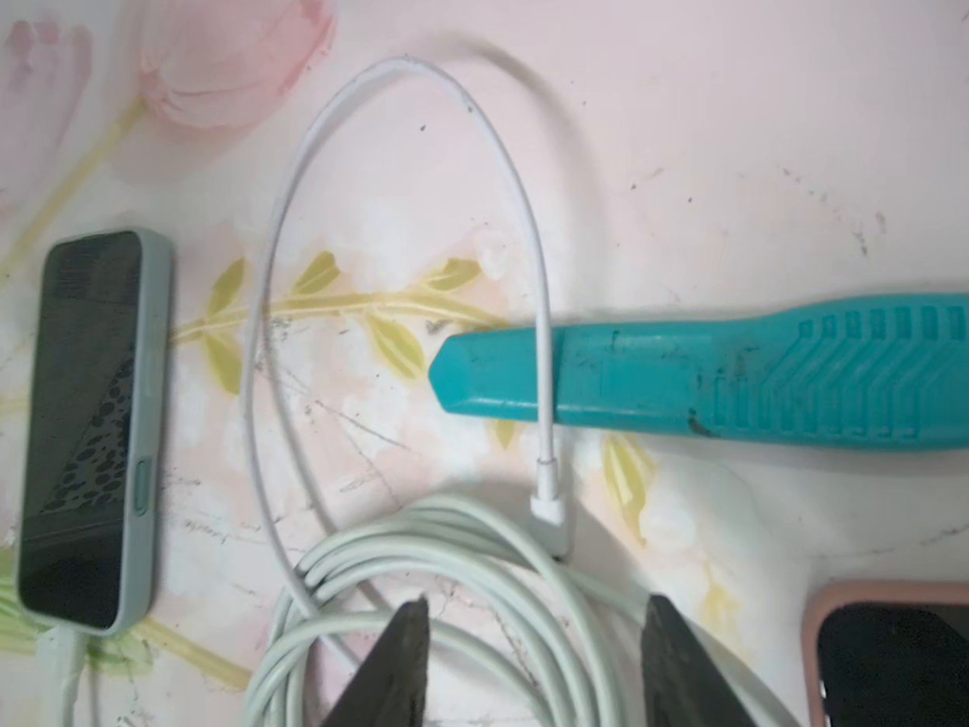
Tell me the sideways distance I'd have to cover to line up with the phone at pixel [84, 566]. Give it in cm. Roughly is fine.
Answer: left by 18 centimetres
What distance separates the phone at pixel [84, 566] from the camera, in cm? Roughly is fine.
Answer: approximately 21 centimetres
